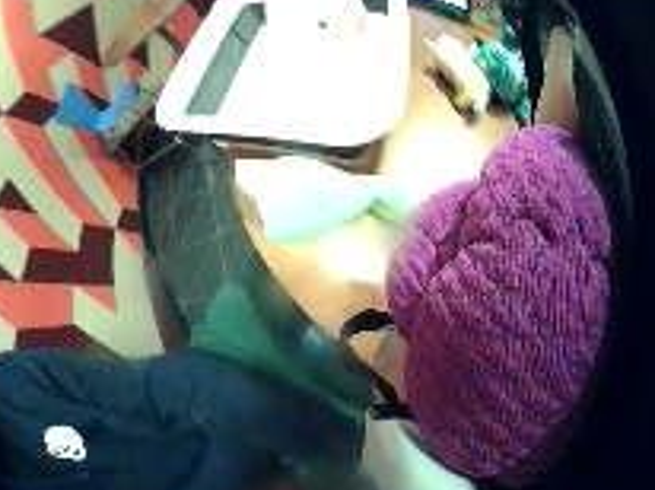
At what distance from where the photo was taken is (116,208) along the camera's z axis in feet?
4.38

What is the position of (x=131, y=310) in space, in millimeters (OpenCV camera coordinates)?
(-1083, 420, 1098)

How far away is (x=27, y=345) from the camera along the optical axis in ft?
1.32

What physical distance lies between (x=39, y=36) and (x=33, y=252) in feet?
5.47

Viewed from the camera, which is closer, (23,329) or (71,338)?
(23,329)

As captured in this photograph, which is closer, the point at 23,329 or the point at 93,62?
the point at 23,329

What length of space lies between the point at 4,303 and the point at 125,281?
2.601 feet

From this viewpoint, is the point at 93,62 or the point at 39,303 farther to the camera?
the point at 93,62

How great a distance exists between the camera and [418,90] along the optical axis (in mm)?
331

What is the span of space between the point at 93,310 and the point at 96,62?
6.483 feet

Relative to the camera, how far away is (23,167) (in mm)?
610

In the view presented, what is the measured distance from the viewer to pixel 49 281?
62.4 cm

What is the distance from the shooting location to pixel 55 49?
662mm

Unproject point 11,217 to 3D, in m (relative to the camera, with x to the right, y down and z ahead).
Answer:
(-1.448, -0.110, 0.494)

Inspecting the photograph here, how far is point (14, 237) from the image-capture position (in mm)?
493

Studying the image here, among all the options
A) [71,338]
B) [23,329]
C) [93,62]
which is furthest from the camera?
[93,62]

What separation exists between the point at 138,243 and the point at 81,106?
110.6 cm

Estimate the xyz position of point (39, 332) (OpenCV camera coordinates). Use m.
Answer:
(-1.059, 0.405, 0.482)

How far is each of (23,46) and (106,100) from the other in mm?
856

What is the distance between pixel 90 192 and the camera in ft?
3.68

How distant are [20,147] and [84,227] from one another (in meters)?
0.71

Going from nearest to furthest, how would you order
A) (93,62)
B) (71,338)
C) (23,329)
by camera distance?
(23,329)
(71,338)
(93,62)

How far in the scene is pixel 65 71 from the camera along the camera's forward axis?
0.81 metres
